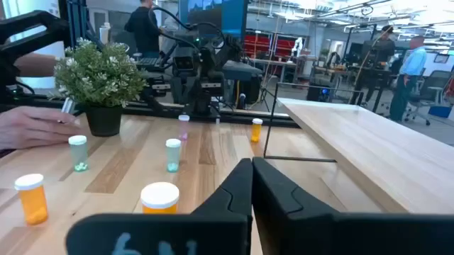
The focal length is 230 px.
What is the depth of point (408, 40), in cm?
397.1
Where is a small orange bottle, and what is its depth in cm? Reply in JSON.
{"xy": [29, 183], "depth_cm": 27.3}
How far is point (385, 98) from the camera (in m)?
3.897
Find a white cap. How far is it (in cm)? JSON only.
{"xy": [159, 195], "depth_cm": 27.1}
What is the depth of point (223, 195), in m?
0.068
